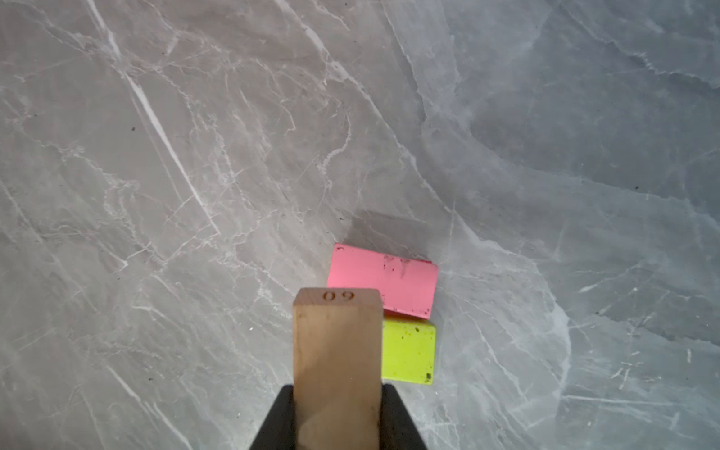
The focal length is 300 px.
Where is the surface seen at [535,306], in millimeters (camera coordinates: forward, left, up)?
(202, -111, -48)

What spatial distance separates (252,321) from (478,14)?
0.25 m

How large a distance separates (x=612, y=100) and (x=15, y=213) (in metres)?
0.42

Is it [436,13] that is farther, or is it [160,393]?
[436,13]

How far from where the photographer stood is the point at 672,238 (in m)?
0.21

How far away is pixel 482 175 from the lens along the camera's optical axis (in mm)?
209

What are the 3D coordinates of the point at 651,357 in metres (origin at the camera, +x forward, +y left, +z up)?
(0.200, -0.177, -0.076)

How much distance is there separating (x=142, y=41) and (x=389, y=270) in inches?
9.44

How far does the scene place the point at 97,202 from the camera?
206mm

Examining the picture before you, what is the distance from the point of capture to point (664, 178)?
20.9 cm

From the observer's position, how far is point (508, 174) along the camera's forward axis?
0.686 feet

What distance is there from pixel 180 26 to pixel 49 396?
0.27 m

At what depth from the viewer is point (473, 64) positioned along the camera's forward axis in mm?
216

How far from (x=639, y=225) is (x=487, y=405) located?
0.473 feet

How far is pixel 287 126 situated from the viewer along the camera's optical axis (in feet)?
0.69

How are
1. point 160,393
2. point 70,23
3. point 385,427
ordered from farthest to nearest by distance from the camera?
point 70,23, point 160,393, point 385,427

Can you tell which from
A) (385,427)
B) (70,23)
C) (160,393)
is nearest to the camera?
(385,427)

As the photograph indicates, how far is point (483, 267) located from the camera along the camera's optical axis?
0.667 ft

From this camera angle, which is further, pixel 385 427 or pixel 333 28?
pixel 333 28

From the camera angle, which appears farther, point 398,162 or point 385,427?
point 398,162

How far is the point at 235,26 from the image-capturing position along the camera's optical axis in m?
0.22

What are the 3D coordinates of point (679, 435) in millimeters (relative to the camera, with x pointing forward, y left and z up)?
(196, -190, -118)

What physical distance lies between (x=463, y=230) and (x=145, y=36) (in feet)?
0.87
